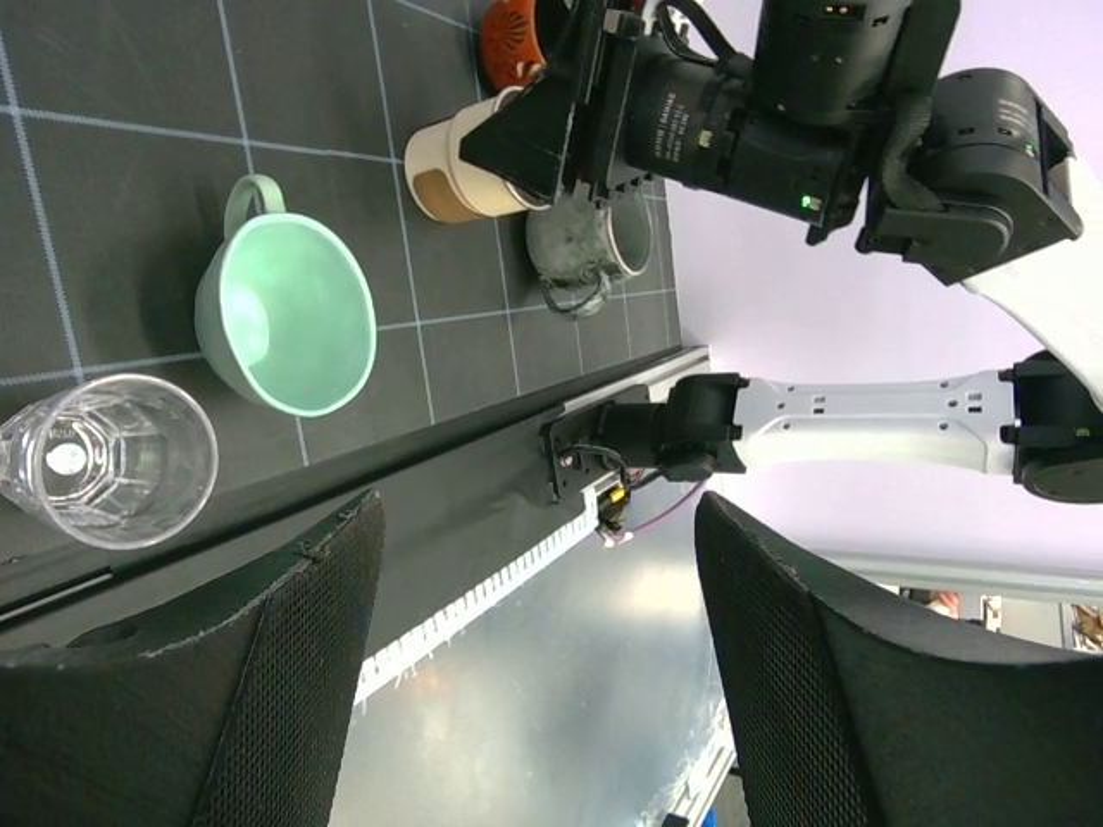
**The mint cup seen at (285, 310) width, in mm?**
87 millimetres.

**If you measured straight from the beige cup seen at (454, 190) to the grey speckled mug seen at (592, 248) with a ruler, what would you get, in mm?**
126 millimetres.

